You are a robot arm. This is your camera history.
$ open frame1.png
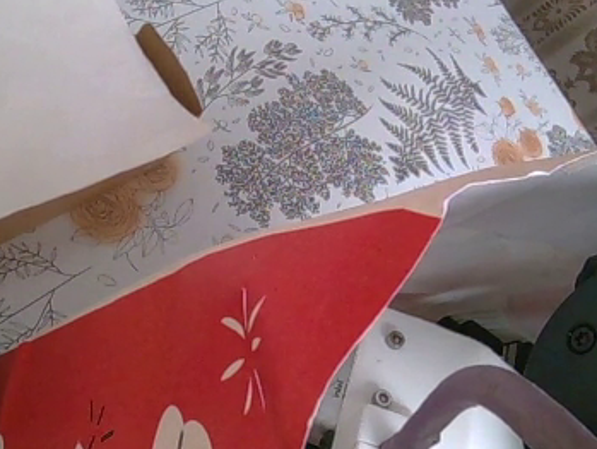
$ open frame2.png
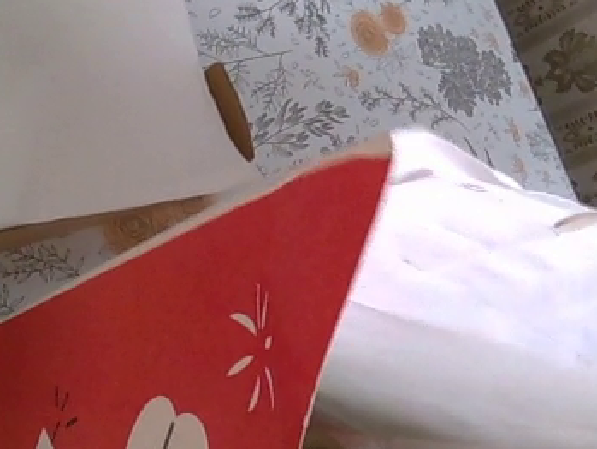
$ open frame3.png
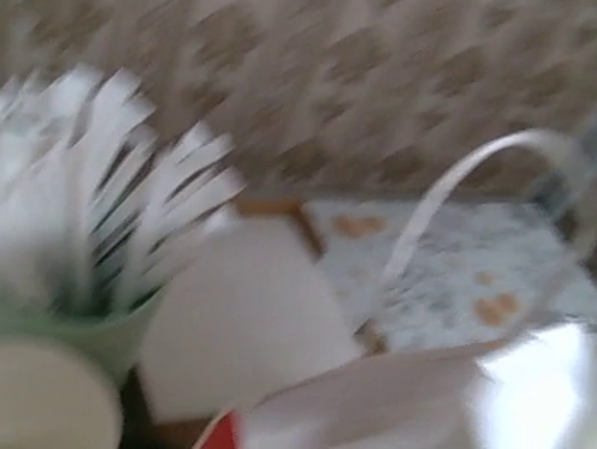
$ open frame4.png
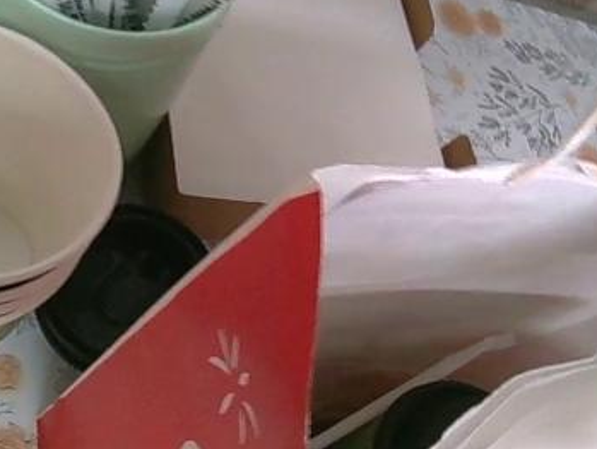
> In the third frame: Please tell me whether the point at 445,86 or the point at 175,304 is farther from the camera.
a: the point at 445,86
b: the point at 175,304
a: the point at 445,86
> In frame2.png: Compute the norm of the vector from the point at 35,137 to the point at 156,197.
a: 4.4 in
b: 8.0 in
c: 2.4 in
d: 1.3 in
c: 2.4 in
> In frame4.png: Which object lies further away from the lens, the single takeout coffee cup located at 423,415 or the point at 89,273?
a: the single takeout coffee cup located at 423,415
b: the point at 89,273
b: the point at 89,273
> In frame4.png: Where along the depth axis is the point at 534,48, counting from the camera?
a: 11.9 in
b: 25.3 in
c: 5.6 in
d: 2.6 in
b: 25.3 in
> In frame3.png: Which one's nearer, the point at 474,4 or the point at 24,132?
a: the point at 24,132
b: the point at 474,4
a: the point at 24,132
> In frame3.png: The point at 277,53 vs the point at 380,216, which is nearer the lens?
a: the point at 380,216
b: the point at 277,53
b: the point at 277,53
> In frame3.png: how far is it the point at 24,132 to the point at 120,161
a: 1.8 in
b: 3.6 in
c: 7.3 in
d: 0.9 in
b: 3.6 in
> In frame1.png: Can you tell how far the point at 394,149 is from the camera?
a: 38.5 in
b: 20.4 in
b: 20.4 in
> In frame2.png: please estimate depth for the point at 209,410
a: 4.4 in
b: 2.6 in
a: 4.4 in
